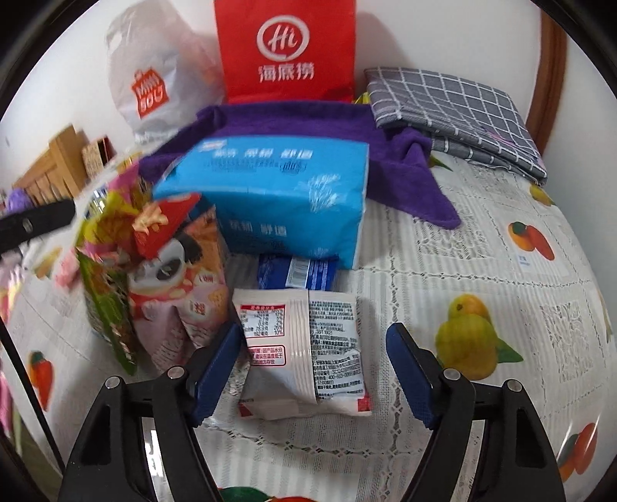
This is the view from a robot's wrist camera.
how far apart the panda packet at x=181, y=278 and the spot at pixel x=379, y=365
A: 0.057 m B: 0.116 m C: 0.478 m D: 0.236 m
B

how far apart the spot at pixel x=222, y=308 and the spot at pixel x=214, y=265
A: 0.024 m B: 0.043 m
A

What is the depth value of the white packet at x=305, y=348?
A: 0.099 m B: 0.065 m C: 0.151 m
A

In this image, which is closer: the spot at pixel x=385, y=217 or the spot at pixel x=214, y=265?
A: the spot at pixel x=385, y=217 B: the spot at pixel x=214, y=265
B

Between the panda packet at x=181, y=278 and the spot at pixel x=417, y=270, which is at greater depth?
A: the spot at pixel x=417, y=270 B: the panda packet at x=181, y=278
A

